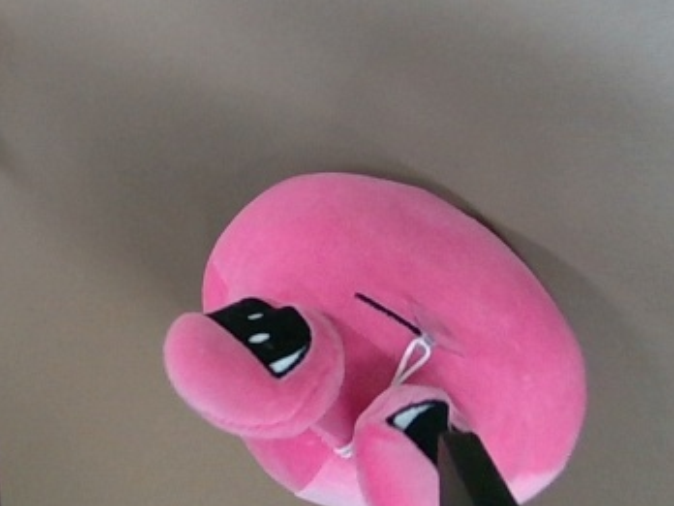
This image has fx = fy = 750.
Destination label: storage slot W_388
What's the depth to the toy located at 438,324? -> about 11.9 in
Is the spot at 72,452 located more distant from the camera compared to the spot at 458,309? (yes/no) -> yes
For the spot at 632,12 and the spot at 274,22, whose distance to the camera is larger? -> the spot at 274,22
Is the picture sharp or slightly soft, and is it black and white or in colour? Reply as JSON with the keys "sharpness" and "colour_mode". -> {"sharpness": "slightly soft", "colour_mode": "colour"}
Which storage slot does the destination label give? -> Slot W_388
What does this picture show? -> A pink plush toy with black and white eyes on raised stalks lies on a plain greyish-brown surface.
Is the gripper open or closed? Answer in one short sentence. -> It can't be told from this view, because too little of the gripper is visible.
